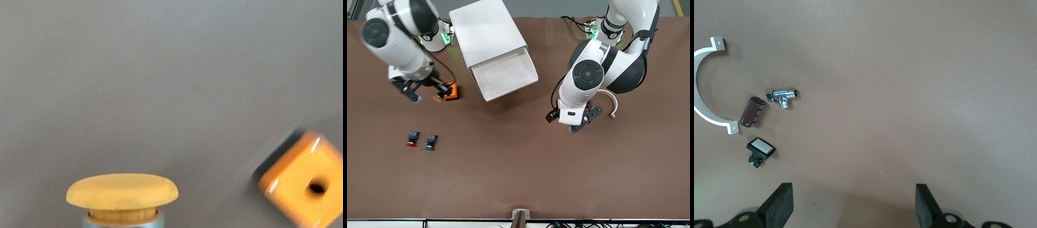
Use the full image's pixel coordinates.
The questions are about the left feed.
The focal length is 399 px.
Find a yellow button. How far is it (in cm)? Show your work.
Pixel: (121, 190)
Edge pixels: (66, 198), (176, 198)
Span in pixels = 176 − 66 = 110 px
Real span ≈ 4.0 cm
Depth = focal length × real span / span in pixels = 399 × 4.0 / 110 = 14.5 cm
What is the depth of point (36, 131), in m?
0.47
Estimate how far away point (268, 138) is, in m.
0.46
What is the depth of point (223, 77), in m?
0.45
